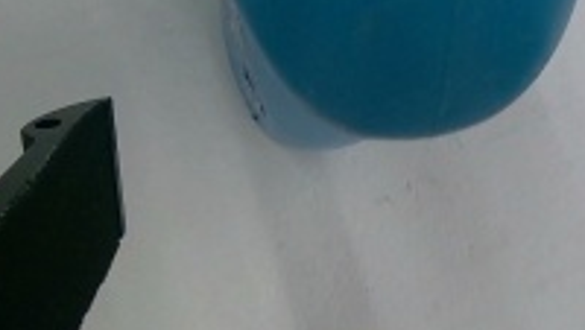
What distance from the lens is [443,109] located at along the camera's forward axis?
0.261ft

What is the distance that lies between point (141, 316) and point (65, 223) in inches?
5.95

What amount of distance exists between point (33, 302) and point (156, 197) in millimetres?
153

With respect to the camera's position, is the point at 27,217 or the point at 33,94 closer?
the point at 27,217

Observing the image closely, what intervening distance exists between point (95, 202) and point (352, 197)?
5.74 inches

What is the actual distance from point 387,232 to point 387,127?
0.504 ft

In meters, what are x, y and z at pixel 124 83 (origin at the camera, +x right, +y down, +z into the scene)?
(-0.060, -0.029, 0.225)

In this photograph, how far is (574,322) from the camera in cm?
23.6

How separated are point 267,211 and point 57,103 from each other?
8.3 centimetres

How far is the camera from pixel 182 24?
226mm

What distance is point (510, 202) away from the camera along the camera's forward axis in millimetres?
235

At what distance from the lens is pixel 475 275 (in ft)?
0.767

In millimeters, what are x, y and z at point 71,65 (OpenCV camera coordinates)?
(-78, -35, 224)

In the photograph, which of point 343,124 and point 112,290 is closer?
point 343,124

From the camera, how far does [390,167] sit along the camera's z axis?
0.760 ft

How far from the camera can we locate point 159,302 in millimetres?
226

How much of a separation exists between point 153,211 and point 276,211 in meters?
0.043

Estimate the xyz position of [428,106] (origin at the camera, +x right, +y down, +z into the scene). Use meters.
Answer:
(0.017, -0.007, 0.079)

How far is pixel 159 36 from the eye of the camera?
22.5 cm

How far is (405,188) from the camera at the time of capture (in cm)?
23.2

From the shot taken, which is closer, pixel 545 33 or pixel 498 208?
pixel 545 33
